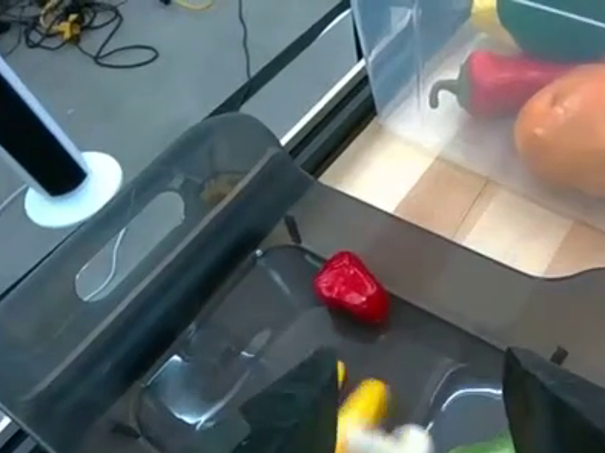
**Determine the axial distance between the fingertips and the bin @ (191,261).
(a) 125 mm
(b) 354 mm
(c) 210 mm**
(a)

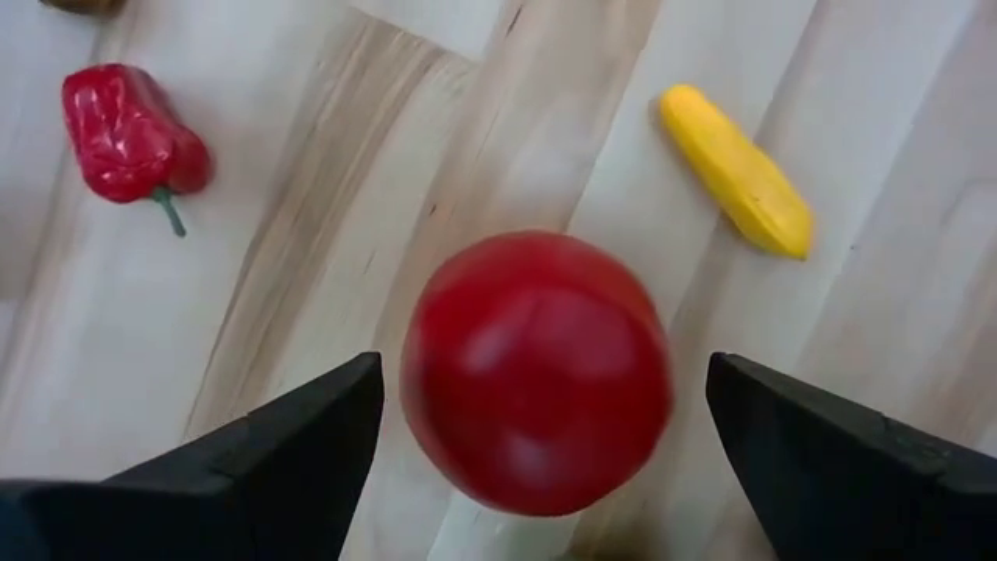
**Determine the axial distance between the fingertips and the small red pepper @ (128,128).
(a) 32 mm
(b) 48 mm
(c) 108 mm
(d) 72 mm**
(a)

